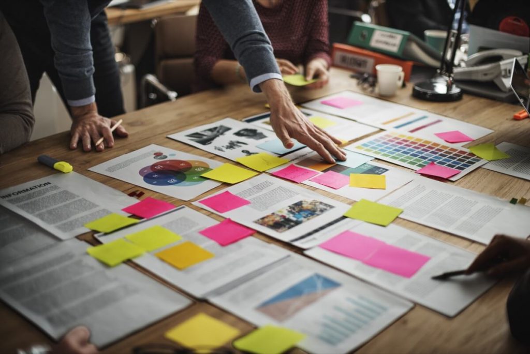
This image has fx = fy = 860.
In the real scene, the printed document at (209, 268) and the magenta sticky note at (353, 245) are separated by 0.24 metres, point to point.
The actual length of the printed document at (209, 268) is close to 0.29 metres.
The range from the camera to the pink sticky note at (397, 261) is 1.33 metres.
